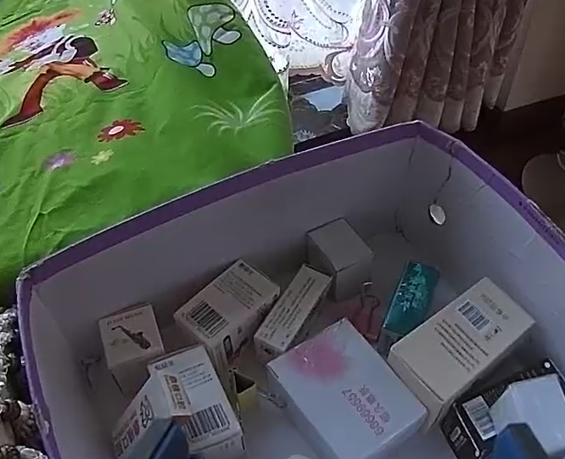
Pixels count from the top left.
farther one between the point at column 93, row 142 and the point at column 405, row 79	The point at column 405, row 79
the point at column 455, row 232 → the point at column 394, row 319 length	8.8 centimetres
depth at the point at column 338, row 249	38.3 centimetres
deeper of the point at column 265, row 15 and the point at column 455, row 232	The point at column 265, row 15
